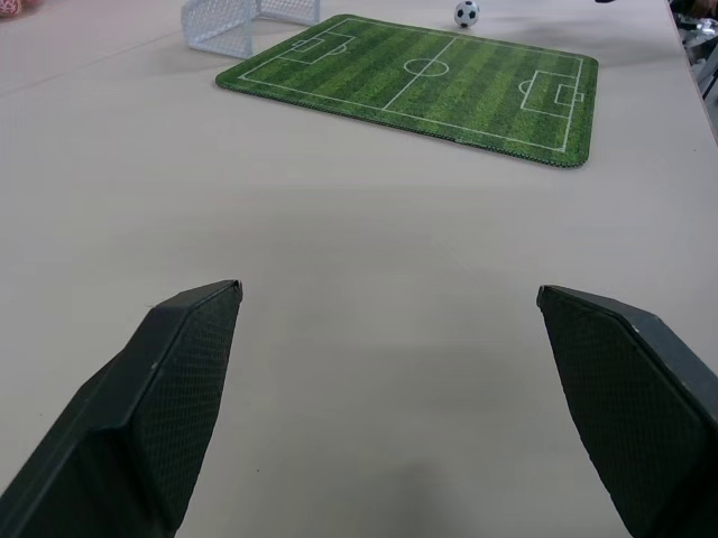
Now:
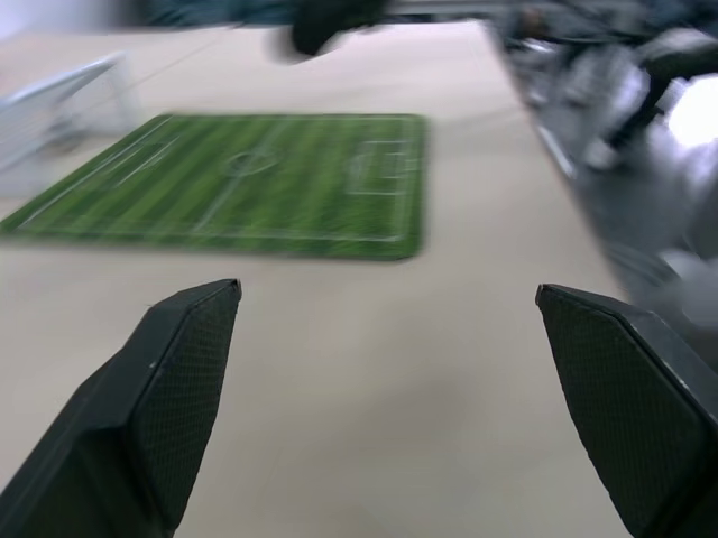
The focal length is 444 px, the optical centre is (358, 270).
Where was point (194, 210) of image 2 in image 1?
[381, 93]
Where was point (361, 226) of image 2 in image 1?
[530, 135]
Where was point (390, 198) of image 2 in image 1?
[558, 119]
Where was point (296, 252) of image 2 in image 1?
[472, 142]
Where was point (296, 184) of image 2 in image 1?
[471, 91]
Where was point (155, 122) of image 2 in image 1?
[338, 19]
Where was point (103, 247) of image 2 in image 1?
[306, 106]
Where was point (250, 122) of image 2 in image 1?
[425, 34]
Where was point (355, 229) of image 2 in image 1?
[524, 135]
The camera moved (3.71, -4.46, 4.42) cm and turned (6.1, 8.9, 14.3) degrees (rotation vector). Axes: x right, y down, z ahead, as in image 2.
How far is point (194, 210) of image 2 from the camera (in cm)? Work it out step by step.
In image 1: (381, 93)
Lens distortion: small
Without the rotation = (381, 93) rotated by (-6.1, -8.9, -14.3) degrees = (275, 152)
Shift in x = 275 - 194 = 81 px
Pixels from centre = 275 - 358 = -83 px
Depth = (focal length * move right - pixels from centre * move ahead) / shift = (444 * 3.71 - (-83) * 4.42) / 81 = (1647.24 - (-366.86)) / 81 = 2014.1 / 81 = 24.9 cm
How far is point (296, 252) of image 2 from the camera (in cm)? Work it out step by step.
In image 1: (472, 142)
Lens distortion: small
Without the rotation = (472, 142) rotated by (-6.1, -8.9, -14.3) degrees = (372, 179)
Shift in x = 372 - 296 = 76 px
Pixels from centre = 372 - 358 = 14 px
Depth = (focal length * move right - pixels from centre * move ahead) / shift = (444 * 3.71 - 14 * 4.42) / 76 = (1647.24 - 61.88) / 76 = 1585.36 / 76 = 20.9 cm
